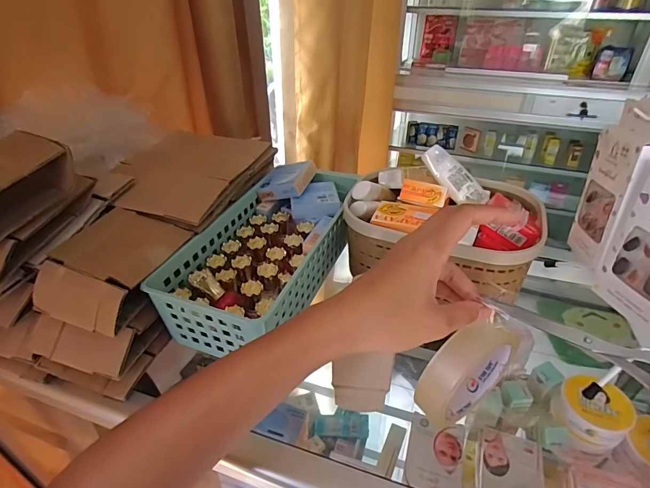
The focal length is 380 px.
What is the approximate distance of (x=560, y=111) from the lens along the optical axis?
1.408 m

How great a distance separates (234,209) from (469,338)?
313mm

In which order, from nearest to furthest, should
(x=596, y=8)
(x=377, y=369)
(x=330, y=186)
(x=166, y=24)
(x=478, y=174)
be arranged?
(x=377, y=369) → (x=330, y=186) → (x=166, y=24) → (x=596, y=8) → (x=478, y=174)

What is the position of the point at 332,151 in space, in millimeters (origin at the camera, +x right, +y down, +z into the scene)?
(23, -281, 1156)

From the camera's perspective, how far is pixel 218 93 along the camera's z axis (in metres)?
0.690

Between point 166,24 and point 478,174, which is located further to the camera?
point 478,174

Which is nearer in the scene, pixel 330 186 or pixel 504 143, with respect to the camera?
pixel 330 186

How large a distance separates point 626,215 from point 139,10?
67.7 cm

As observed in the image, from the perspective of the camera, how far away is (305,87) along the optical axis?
1.015 m

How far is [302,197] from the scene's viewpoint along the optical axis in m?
0.500

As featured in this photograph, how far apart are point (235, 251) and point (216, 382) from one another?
22.4cm

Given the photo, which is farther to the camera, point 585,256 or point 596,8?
point 596,8

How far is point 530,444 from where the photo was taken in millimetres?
493

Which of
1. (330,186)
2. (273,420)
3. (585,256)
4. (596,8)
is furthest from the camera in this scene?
(596,8)

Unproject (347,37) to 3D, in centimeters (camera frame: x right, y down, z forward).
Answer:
(6.2, -56.9, 105.0)

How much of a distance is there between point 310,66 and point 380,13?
17.82 inches

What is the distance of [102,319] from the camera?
344 millimetres

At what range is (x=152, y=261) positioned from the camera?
0.374 metres

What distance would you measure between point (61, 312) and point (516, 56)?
1.808 metres

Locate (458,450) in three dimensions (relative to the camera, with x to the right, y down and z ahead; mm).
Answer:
(177, 274, 506)

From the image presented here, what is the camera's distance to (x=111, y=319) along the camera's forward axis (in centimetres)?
33.7

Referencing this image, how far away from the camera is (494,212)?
26.2 centimetres

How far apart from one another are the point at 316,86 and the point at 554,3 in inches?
46.50
